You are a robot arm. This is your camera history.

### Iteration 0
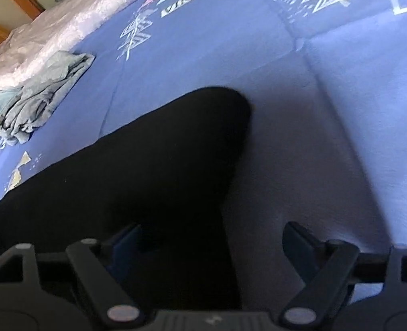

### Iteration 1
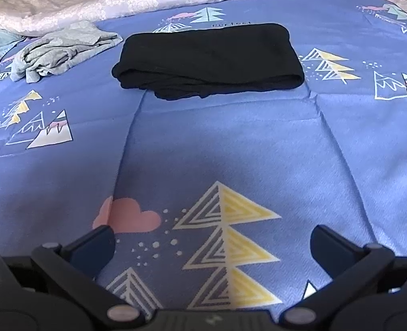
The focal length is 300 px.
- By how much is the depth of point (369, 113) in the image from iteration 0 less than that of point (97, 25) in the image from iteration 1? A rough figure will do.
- 664 millimeters.
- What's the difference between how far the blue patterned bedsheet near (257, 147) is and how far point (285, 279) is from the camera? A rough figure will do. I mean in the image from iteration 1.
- ~120 millimeters.
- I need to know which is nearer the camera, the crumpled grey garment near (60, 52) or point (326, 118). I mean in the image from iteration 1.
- Point (326, 118).
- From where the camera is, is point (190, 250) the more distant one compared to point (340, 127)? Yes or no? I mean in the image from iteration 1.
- No.
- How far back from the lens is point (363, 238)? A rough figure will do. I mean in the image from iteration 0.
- ~128 millimeters.
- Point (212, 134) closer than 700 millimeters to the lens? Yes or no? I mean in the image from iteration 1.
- Yes.
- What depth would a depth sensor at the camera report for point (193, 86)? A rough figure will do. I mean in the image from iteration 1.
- ~414 millimeters.
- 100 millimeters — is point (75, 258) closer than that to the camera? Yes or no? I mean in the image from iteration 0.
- Yes.
